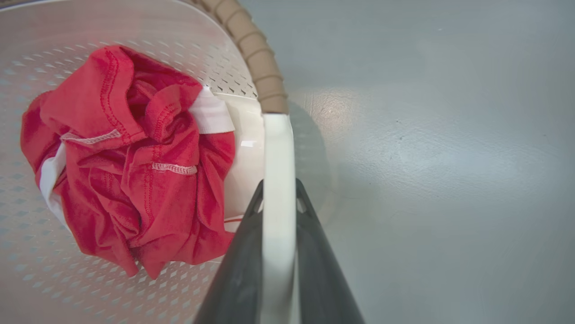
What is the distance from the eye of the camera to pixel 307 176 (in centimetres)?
22.5

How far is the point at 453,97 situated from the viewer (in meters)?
0.188

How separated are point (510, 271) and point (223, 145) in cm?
28.7

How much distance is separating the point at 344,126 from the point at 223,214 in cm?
14.3

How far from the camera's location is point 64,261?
0.697ft

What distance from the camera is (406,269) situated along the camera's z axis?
209mm

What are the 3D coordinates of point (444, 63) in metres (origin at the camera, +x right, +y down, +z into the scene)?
(0.137, -0.101, 0.187)

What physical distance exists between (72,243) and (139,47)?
0.213 meters

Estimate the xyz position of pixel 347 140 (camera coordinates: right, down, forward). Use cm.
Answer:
(5.7, -3.8, 21.2)

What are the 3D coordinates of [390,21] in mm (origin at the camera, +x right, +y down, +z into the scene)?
(93, -142, 193)

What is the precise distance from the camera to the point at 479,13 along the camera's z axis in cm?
17.6

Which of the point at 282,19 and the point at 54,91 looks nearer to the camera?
the point at 54,91

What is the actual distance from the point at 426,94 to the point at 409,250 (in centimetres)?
14.4

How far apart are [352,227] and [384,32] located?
184 mm

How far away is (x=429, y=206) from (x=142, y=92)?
0.259 m

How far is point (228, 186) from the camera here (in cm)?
22.2

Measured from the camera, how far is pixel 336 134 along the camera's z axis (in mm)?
214

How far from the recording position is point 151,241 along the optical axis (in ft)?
0.659

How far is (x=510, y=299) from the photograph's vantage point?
18.9cm
